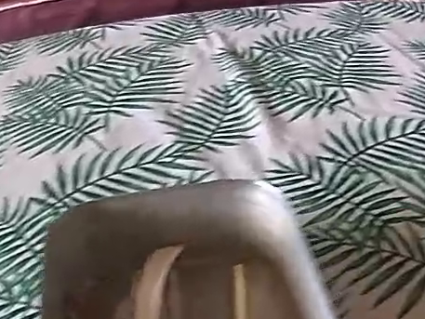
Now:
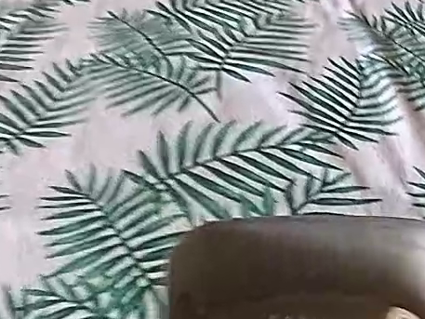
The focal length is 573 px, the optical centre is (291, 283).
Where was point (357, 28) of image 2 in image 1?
[227, 60]
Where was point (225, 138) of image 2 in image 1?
[111, 161]
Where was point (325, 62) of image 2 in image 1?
[197, 91]
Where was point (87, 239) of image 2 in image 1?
[3, 250]
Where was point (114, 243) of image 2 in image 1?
[23, 249]
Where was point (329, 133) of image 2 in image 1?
[197, 144]
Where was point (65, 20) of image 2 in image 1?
out of view
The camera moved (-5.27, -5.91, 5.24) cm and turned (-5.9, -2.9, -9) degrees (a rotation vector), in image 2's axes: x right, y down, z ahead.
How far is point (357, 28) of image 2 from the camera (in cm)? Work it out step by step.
Match in image 1: (227, 60)
Lens distortion: too large to triangulate
Depth ≈ 44.5 cm
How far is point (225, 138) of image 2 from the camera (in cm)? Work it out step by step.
Match in image 1: (111, 161)
Lens distortion: too large to triangulate
Depth ≈ 33.7 cm
